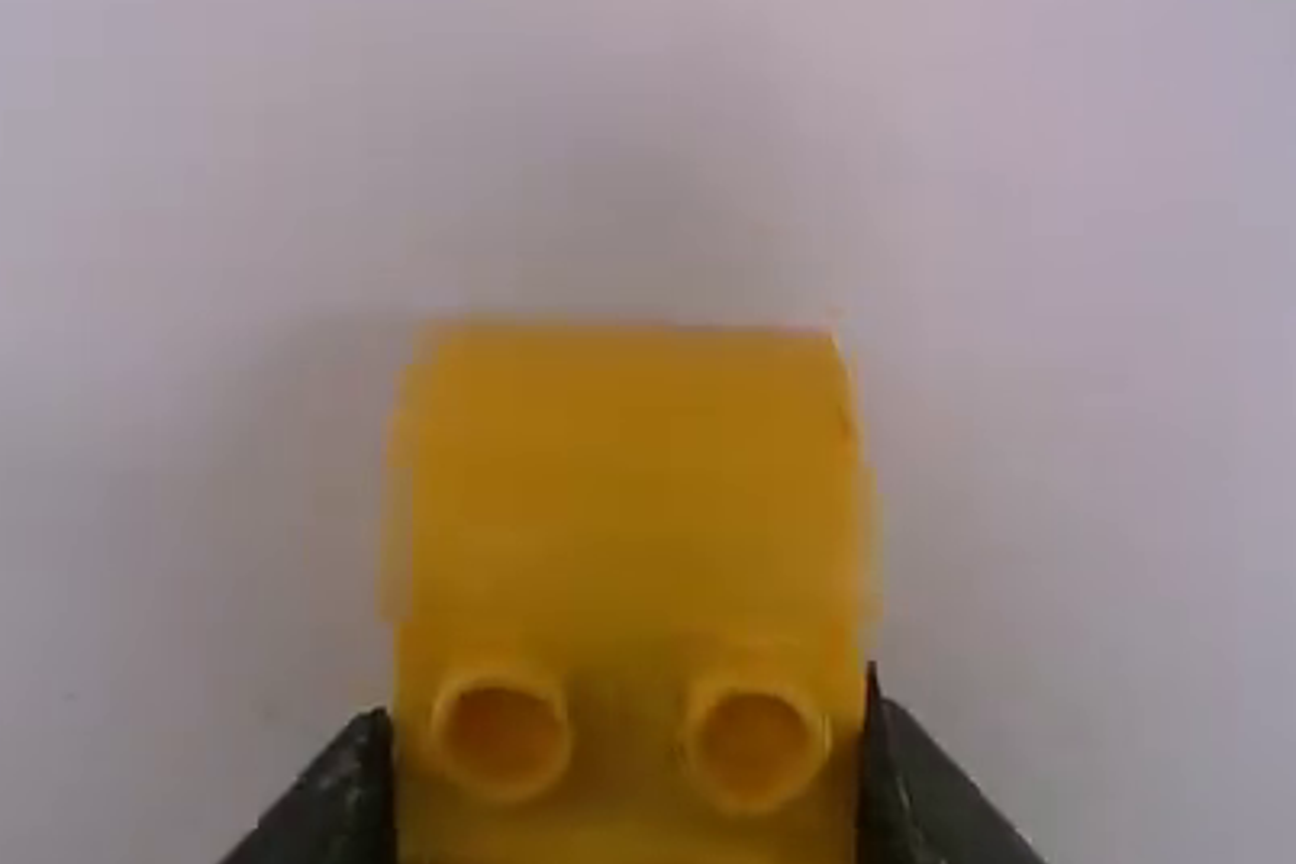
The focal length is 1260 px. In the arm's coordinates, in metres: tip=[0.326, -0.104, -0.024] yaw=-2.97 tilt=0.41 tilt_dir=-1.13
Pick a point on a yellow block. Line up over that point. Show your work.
Yellow block: at (633, 797)
Going straight down, the gripper lands at: (601, 781)
Offset right in the picture ≈ 0.004 m
Offset up in the picture ≈ 0.004 m
Picture right, in the arm's axes = (cos(yaw), sin(yaw)) = (cos(-2.97), sin(-2.97)) = (-0.985, -0.171)
Picture up, in the arm's axes = (-sin(yaw), cos(yaw)) = (0.171, -0.985)
Move = offset right × picture right + offset up × picture up = 0.004 × (-0.985, -0.171) + 0.004 × (0.171, -0.985) = (-0.003, -0.005) m
Goal = tip + move = (0.326, -0.104) + (-0.003, -0.005) = (0.323, -0.109) m
Distance to move = √((-0.003)² + (-0.005)²) = 0.006 m
Lined up already (within 0.02 m)? 0.006 < 0.02, so yes
